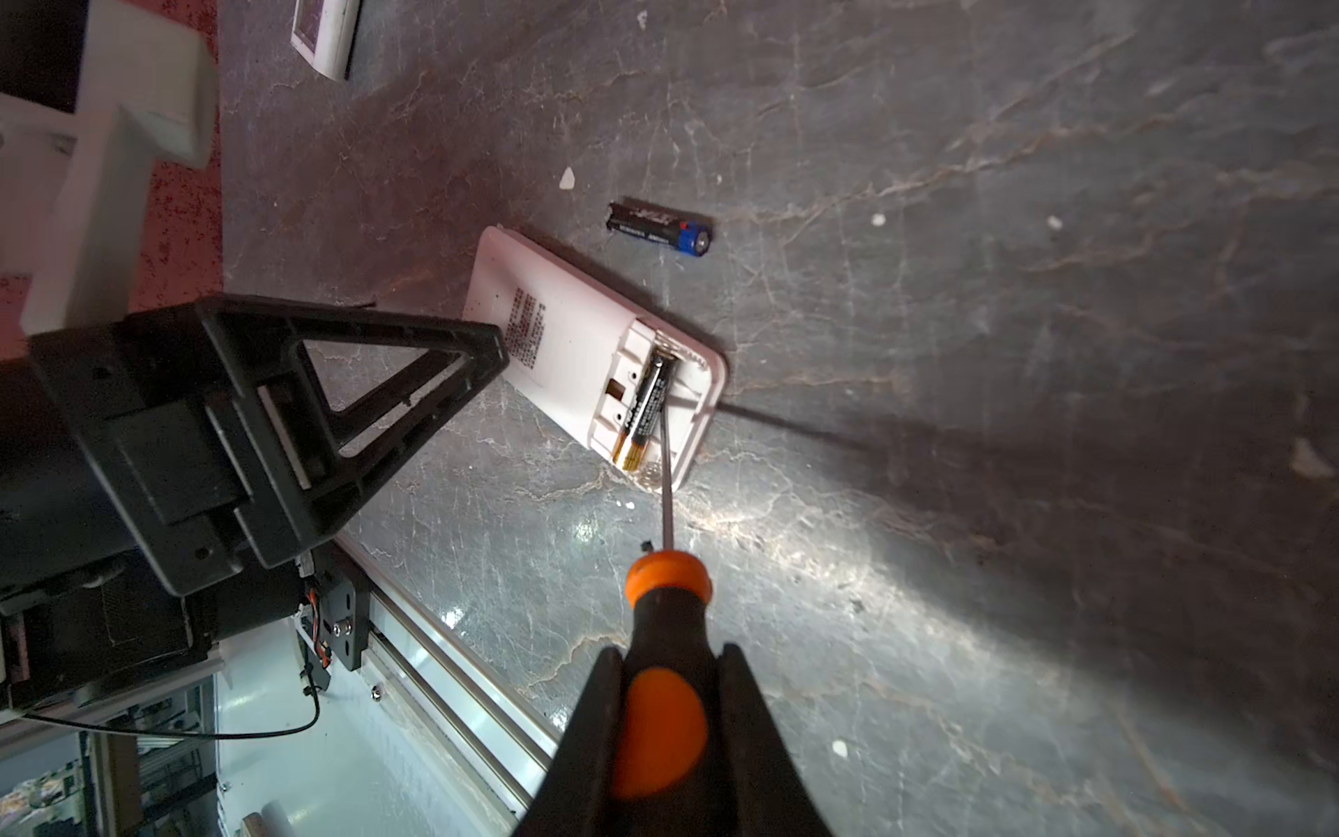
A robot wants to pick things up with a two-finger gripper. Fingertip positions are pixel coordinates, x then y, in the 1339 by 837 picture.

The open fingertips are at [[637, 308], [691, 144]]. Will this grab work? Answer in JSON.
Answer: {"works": false, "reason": "blocked"}

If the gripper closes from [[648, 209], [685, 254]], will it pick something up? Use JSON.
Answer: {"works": false, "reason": "too_narrow"}

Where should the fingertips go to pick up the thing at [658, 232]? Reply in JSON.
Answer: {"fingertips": [[593, 209], [750, 257]]}

